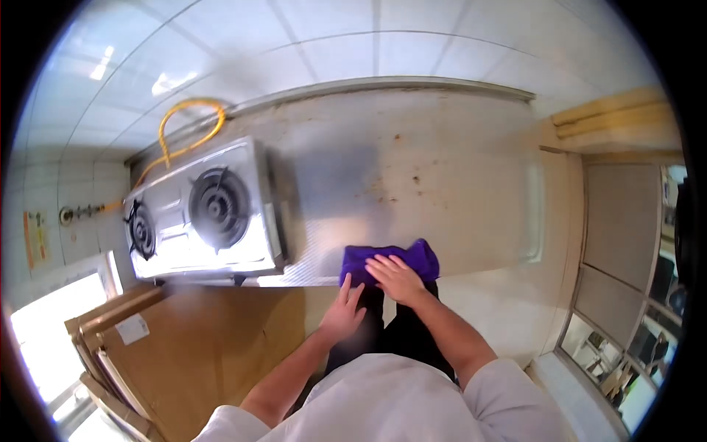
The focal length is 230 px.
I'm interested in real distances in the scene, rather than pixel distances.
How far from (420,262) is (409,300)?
0.117 meters

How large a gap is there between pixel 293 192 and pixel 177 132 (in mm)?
529

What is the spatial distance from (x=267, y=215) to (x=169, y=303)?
1.750 feet

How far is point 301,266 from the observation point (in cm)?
120.3

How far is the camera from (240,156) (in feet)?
1.641

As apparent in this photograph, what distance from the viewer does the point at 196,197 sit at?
0.534 metres

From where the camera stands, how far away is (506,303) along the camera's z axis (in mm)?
2030

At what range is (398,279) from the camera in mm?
561

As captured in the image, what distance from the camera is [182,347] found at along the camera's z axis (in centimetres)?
59.3

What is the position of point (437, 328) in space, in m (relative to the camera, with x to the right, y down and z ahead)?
(0.193, 0.206, 0.436)

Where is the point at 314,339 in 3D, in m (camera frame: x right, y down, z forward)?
(-0.077, 0.244, 0.481)

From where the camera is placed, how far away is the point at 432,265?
0.596 meters

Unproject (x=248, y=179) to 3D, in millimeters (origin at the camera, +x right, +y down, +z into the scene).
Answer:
(-245, -134, 511)

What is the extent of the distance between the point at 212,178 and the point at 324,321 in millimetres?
471

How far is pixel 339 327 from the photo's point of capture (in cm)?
49.8

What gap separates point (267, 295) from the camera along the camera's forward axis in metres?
1.011
